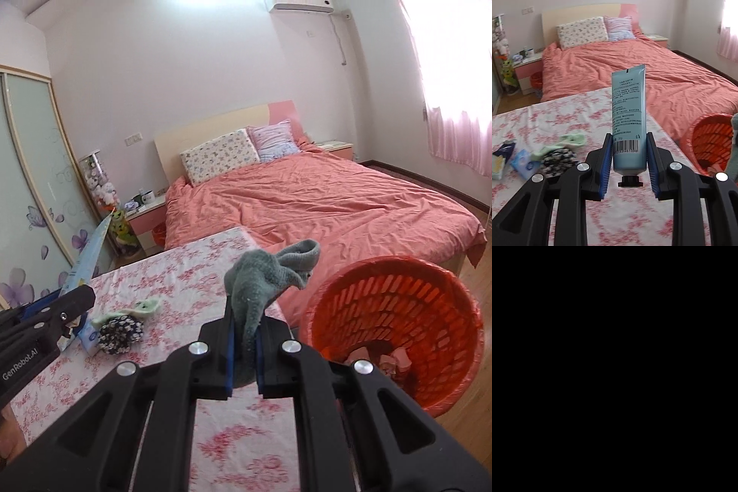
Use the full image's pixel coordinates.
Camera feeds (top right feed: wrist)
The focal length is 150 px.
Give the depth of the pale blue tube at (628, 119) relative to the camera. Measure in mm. 117 millimeters
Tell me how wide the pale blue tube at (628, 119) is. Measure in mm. 27 millimeters
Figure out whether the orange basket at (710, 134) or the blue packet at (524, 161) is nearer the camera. The blue packet
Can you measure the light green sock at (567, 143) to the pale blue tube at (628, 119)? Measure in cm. 22.2 centimeters
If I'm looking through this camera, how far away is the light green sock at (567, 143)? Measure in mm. 286 millimeters
